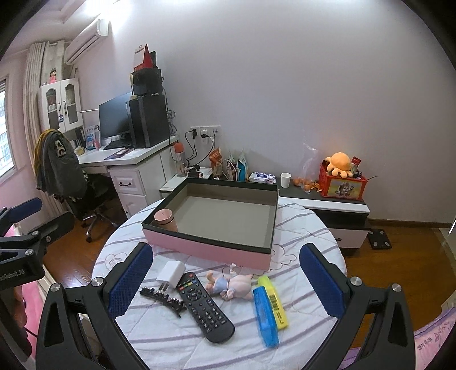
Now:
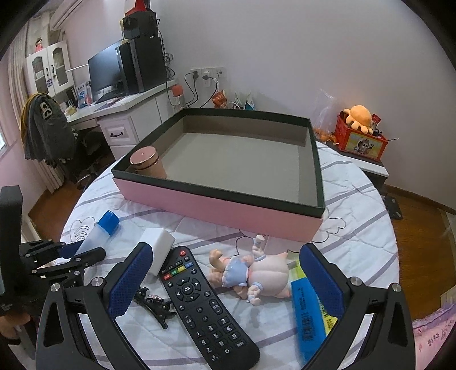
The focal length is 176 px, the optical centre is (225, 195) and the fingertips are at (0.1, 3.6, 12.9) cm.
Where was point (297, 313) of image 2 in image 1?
[257, 308]
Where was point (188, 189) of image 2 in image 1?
[193, 239]
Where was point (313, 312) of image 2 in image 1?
[265, 305]
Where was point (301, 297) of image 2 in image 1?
[257, 297]
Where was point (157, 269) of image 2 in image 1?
[175, 284]
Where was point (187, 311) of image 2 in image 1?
[193, 305]
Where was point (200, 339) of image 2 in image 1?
[200, 320]
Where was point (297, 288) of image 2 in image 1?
[256, 292]
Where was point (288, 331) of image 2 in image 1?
[251, 318]
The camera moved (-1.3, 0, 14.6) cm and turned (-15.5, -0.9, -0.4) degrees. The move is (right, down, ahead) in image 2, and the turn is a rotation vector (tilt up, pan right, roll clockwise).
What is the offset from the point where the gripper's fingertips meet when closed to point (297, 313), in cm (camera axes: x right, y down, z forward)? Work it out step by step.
In image 1: (257, 308)
Lens distortion: large, but it has little effect on this depth
Corrected for the turn = (257, 308) rotated by (15.5, 0.9, 0.4) degrees = (255, 250)
Shift in y = 250 - 313 = -63 px
Pixels from centre = 250 - 195 = 55 px
Depth = (focal length * move down - pixels from centre * move ahead) / shift = (176 * 0 - 55 * 14.6) / (-63) = (0 - 803) / (-63) = -803 / (-63) = 12.7 cm
Right of the camera ≈ 6.7 cm
Down from the camera ≈ 11.0 cm
From the fingertips = (right, down, depth) - fingertips = (6.7, 11.0, 12.7) - (0.1, 3.6, 12.9) = (6.6, 7.4, -0.2) cm
Is that point where the fingertips would close? no
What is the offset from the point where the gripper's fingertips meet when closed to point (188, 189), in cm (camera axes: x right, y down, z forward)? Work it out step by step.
In image 1: (193, 239)
Lens distortion: too large to triangulate
Depth ≈ 18.6 cm
Right of the camera = (x - centre x) * depth / focal length = (188 - 225) * 18.6 / 176 = -3.9 cm
Down from the camera = (y - centre y) * depth / focal length = (189 - 195) * 18.6 / 176 = -0.6 cm
From the fingertips = (right, down, depth) - fingertips = (-3.9, -0.6, 18.6) - (0.1, 3.6, 12.9) = (-4.0, -4.2, 5.7) cm
Is that point where the fingertips would close? no
